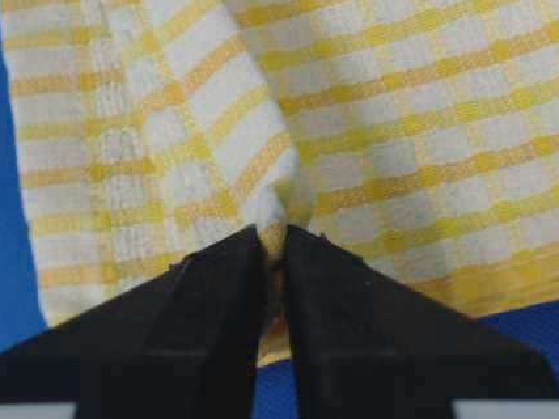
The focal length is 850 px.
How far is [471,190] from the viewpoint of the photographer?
0.198 meters

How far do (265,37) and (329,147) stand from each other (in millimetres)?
35

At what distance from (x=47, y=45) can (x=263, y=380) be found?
10.3cm

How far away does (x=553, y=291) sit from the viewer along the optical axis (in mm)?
188

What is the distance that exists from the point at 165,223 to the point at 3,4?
0.254 ft

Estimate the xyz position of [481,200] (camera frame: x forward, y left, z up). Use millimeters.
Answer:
(197, -47, 2)

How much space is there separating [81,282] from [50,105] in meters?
0.048

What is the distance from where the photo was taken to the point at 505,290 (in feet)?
0.634

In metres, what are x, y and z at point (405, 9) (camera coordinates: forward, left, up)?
(0.215, -0.032, 0.050)

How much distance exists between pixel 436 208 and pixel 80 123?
92mm

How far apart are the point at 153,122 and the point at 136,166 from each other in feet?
0.039

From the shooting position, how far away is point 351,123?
208 mm

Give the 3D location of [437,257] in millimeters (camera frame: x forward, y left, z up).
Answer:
(196, -37, -11)

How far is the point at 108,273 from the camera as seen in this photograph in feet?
0.666

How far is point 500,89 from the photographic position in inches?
8.08

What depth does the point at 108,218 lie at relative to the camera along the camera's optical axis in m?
0.208

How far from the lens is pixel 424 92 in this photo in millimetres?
208

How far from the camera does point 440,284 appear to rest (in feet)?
0.640
